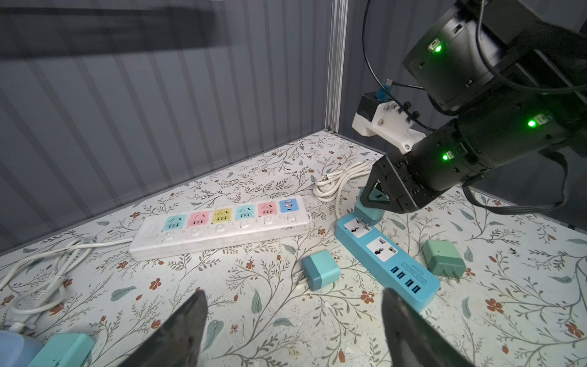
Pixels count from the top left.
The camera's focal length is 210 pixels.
- To set a cup at the far left of the pair in the image, next to which object should it go, the blue square socket block seen at (x=176, y=220) or the teal cube plug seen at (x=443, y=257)?
- the blue square socket block
- If the white power strip seen at (x=198, y=231) drifted to the right in the image, would it gain clearance from the teal cube plug?
- no
- If only the right half of the picture were kept, would the blue power strip seen at (x=394, y=268) be cropped out?
- no
- If you nudge a selection box from the blue square socket block seen at (x=176, y=220) to the blue power strip seen at (x=394, y=268) on this image using arrow keys, do you press right or left?
- right
- When adding a border on one side to centre the white power strip seen at (x=198, y=231), which side is left without a border, right or left?
- right
